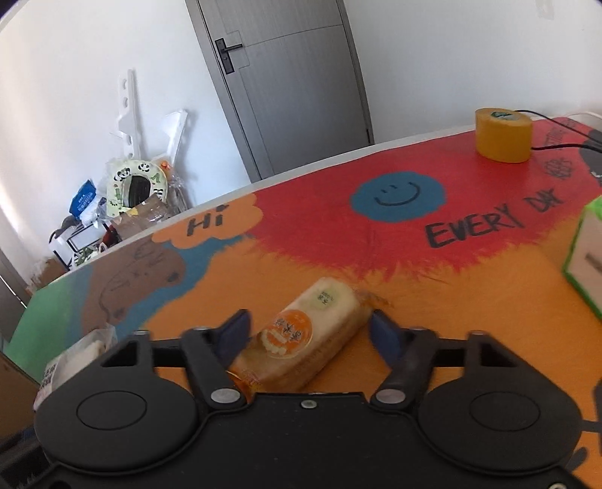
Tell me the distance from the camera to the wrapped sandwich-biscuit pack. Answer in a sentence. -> The wrapped sandwich-biscuit pack is at a depth of 5.5 inches.
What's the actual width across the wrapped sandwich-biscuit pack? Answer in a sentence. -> From the image, the width of the wrapped sandwich-biscuit pack is estimated at 1.5 inches.
